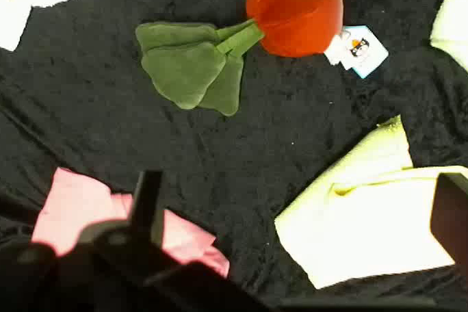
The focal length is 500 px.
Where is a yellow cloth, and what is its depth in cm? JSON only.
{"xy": [354, 232], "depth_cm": 54.1}
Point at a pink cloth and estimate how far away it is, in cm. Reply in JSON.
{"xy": [83, 203], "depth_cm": 56.2}
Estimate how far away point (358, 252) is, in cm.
56.0
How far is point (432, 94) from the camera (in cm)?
47.8
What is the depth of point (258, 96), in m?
0.49
